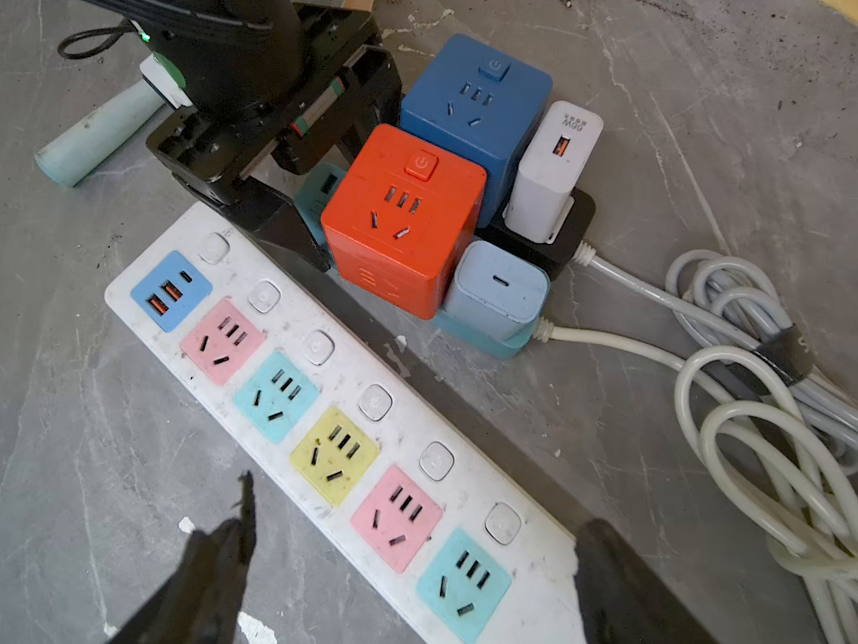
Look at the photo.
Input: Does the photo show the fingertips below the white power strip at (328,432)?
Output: Yes.
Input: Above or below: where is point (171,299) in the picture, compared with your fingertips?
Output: Above.
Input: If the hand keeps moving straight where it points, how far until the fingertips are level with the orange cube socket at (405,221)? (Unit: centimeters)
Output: ~13 centimeters.
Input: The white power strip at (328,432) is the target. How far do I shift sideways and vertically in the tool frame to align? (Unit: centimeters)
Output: 4 centimeters to the left / 8 centimeters down.
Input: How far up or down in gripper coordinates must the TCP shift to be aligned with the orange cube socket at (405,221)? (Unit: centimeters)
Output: 2 centimeters up.
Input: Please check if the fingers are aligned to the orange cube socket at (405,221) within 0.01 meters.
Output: No.
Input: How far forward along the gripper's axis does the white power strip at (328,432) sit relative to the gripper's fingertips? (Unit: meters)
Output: ~0.11 meters.
